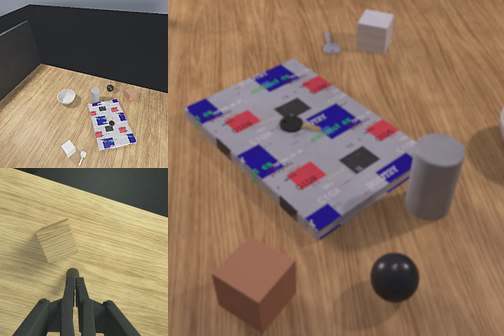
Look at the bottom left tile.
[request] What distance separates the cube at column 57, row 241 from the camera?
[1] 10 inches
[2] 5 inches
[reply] [1] 10 inches
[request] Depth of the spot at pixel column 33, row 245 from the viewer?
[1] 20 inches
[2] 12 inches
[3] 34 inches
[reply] [2] 12 inches
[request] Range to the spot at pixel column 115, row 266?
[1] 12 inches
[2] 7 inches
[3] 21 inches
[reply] [1] 12 inches
